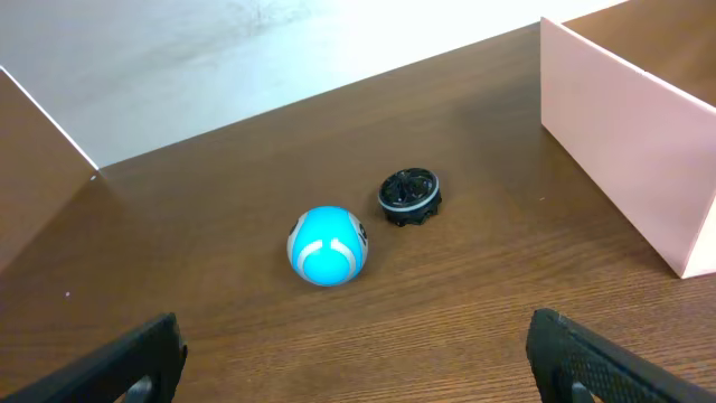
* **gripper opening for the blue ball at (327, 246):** 5.7 centimetres
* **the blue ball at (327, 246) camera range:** 25.0 centimetres
